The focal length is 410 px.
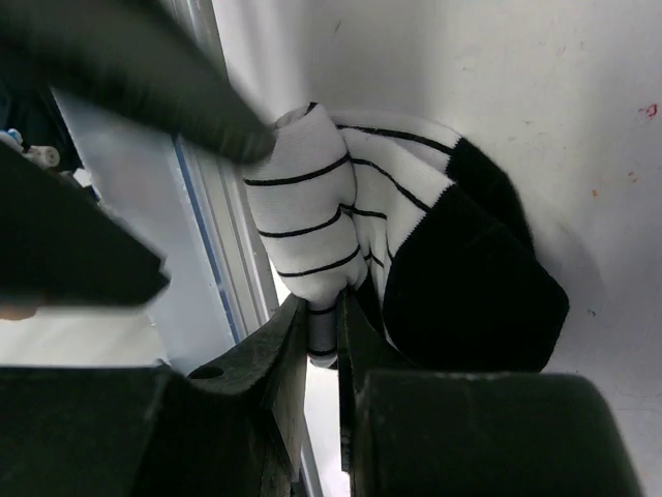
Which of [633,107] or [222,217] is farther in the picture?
[222,217]

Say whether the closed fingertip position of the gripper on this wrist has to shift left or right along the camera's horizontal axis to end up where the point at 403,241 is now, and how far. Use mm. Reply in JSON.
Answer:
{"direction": "right", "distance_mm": 20}

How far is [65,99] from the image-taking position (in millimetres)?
47

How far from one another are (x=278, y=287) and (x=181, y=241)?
0.153 metres

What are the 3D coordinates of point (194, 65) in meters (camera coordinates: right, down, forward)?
(-0.022, -0.027, 0.061)

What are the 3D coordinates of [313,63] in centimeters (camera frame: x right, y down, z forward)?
(-0.8, -5.9, 13.0)

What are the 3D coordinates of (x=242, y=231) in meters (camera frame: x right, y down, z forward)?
(-0.055, -0.009, 0.232)

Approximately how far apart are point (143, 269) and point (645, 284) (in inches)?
4.16

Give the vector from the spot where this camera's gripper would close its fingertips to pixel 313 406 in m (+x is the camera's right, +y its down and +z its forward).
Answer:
(-0.011, 0.085, 0.113)

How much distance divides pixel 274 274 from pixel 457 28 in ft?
0.538

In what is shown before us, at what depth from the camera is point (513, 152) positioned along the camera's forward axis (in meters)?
0.091

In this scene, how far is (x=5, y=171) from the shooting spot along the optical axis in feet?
0.273

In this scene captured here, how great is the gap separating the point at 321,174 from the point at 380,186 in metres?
0.018

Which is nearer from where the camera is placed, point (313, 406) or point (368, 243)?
point (368, 243)

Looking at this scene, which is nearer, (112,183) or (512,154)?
(512,154)

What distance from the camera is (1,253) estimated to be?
0.073 m

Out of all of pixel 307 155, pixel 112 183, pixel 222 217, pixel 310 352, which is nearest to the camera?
pixel 307 155

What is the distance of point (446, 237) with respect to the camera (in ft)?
0.295

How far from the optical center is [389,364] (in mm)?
81

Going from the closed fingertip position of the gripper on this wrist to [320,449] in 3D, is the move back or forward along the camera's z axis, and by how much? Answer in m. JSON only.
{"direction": "forward", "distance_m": 0.141}

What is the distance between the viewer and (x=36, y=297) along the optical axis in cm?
7.2

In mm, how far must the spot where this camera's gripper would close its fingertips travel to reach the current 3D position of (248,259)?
104

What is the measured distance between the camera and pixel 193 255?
0.326 metres

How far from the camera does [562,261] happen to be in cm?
9.2

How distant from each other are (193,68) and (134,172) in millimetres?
375

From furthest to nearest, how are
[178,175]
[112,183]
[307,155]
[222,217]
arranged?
[112,183]
[178,175]
[222,217]
[307,155]

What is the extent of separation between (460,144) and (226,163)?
0.059 meters
